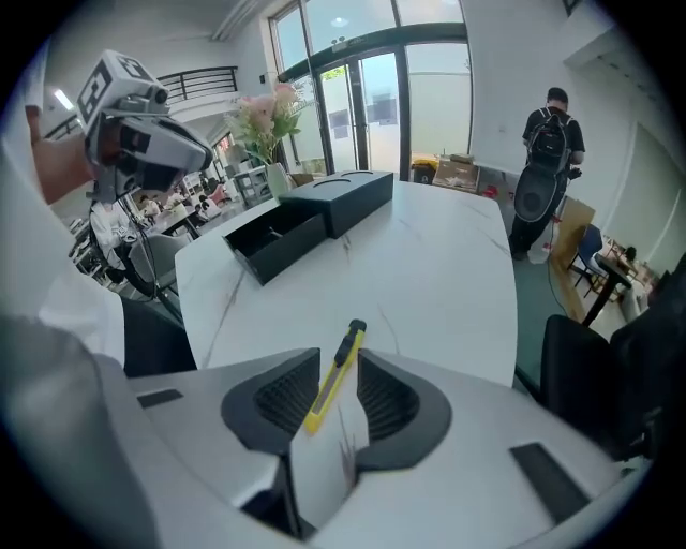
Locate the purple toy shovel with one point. I don't see a purple toy shovel.
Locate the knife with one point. (334, 370)
